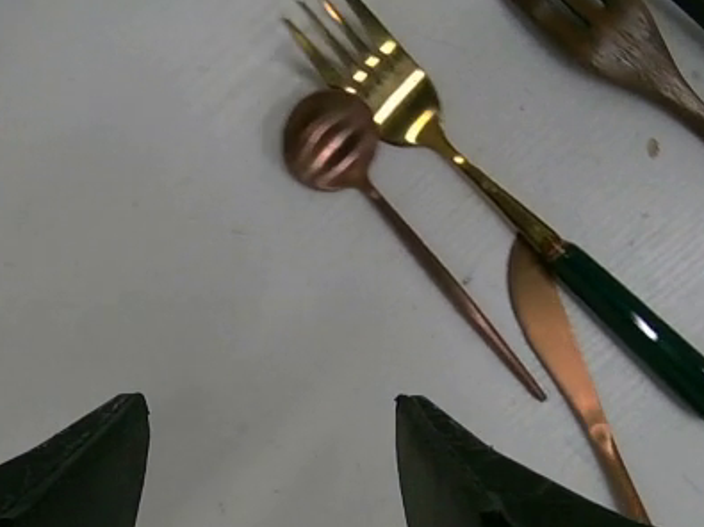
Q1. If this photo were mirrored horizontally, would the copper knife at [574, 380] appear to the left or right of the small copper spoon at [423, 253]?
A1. left

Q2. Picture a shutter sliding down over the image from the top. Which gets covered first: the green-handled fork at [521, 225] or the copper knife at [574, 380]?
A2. the green-handled fork

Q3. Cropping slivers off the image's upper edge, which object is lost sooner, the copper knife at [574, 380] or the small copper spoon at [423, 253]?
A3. the small copper spoon

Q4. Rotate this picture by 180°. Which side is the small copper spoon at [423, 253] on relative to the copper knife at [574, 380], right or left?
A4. right

